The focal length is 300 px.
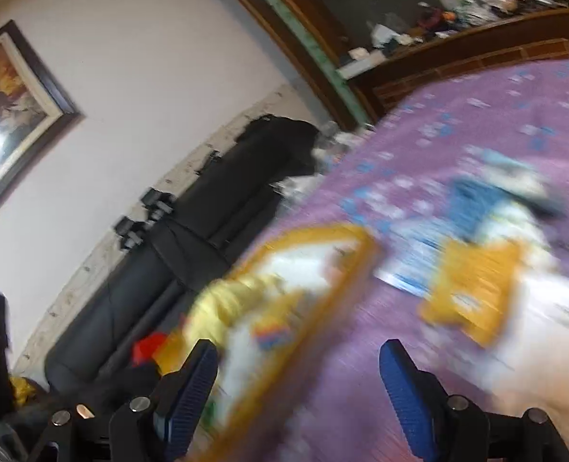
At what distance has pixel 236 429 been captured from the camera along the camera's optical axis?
156 millimetres

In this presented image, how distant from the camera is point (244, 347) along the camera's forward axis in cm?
22.0

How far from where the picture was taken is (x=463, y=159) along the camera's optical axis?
322 millimetres

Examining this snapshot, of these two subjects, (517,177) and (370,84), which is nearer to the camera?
(517,177)

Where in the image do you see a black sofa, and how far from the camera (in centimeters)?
(205,255), 119.1 centimeters

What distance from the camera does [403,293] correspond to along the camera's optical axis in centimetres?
22.7

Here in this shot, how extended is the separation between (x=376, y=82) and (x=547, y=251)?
1.412 metres

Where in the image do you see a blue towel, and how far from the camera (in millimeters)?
(473, 203), 182 millimeters

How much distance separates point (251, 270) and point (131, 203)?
115.7 centimetres

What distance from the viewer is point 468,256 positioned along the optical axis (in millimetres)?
155

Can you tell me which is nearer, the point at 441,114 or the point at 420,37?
the point at 441,114

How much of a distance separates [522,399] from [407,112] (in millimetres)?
619

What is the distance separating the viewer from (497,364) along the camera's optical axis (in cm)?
11.4

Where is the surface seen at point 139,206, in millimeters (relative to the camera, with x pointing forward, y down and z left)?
(1289, -131, 694)

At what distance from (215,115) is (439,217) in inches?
59.54

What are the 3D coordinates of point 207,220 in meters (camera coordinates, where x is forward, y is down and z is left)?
(1.258, -0.049, 0.334)

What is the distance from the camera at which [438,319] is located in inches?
6.91

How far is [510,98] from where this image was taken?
1.177 feet

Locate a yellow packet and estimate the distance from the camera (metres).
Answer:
(478, 289), 0.138 metres
